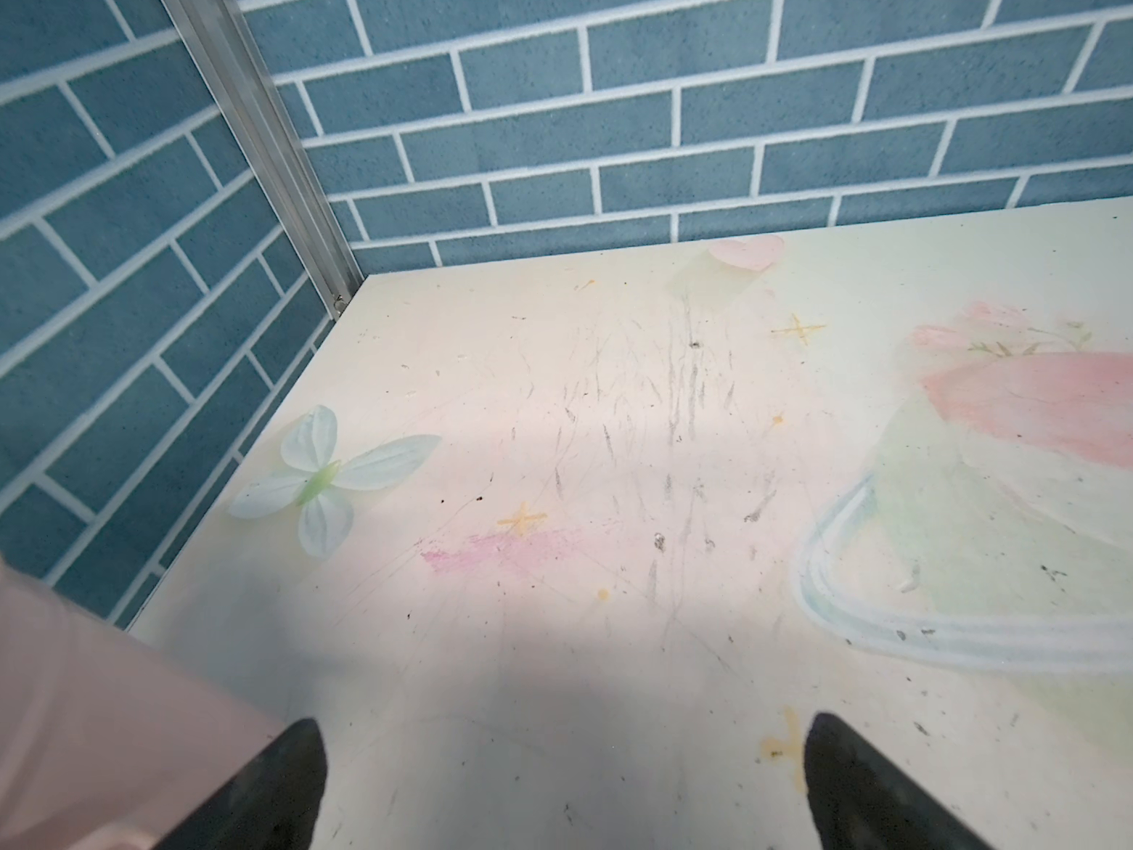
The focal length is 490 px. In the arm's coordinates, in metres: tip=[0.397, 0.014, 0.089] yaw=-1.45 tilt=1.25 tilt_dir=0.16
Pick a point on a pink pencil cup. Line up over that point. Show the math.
Pink pencil cup: pixel (72, 696)
Where the gripper would land: (599, 813)
Gap right in the picture ≈ -0.104 m
Gap up in the picture ≈ 0.007 m
Picture right, in the arm's axes = (cos(yaw), sin(yaw)) = (cos(-1.45), sin(-1.45)) = (0.121, -0.993)
Picture up, in the arm's axes = (-sin(yaw), cos(yaw)) = (0.993, 0.121)
Move = gap right × picture right + gap up × picture up = -0.104 × (0.121, -0.993) + 0.007 × (0.993, 0.121) = (-0.006, 0.104) m
New position = tip + move = (0.397, 0.014) + (-0.006, 0.104) = (0.391, 0.118) m
Length of the move = √((-0.006)² + 0.104²) = 0.104 m
Already lined up (within 0.02 m)? 0.104 ≥ 0.02, so no
